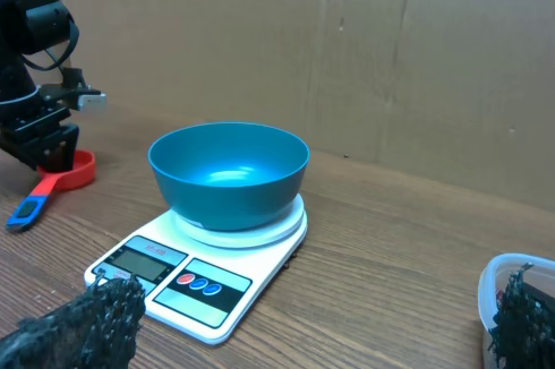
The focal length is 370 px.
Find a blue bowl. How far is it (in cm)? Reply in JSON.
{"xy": [228, 165], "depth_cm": 46.0}
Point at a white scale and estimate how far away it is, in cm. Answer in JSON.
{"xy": [205, 271], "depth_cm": 34.0}
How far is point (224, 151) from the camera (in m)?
0.456
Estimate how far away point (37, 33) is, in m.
0.410
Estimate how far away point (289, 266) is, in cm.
38.7
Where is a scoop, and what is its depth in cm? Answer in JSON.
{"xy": [59, 181], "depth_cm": 45.8}
